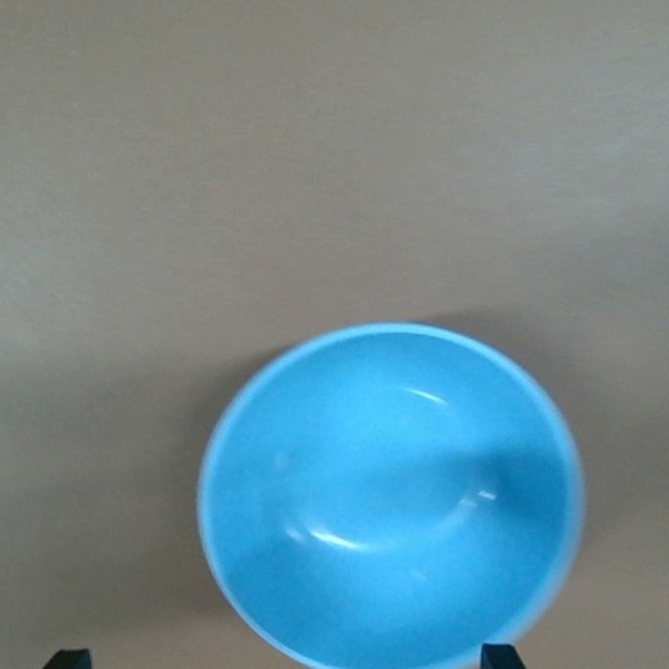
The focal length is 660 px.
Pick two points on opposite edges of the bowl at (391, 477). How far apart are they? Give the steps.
Real size ~ 13.7 cm
Edge pixels: (198, 503), (581, 503)
Size in the image = 581 - 198 = 383 px
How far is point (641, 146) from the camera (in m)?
0.257
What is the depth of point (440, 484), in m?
0.275
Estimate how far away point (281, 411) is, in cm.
24.8
